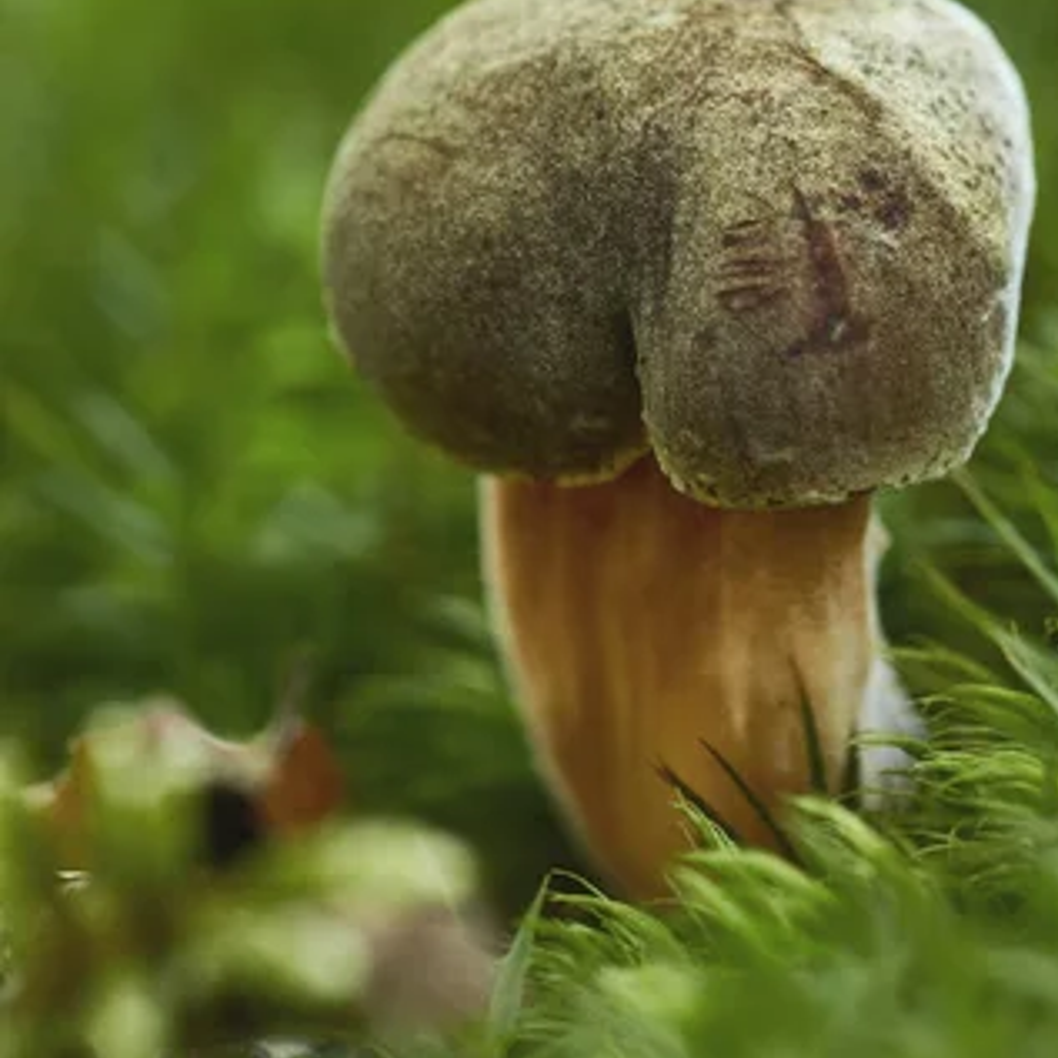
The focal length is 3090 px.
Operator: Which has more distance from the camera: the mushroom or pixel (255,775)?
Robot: pixel (255,775)
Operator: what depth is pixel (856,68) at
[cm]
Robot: ~18.4 centimeters
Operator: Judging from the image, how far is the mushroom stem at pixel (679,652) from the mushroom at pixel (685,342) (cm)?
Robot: ~2.8 centimeters
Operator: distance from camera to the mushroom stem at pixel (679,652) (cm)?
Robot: ~19.9 centimeters
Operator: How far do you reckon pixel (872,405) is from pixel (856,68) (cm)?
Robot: ~2.1 centimeters
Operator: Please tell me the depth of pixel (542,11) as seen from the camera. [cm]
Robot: ~19.3 centimeters
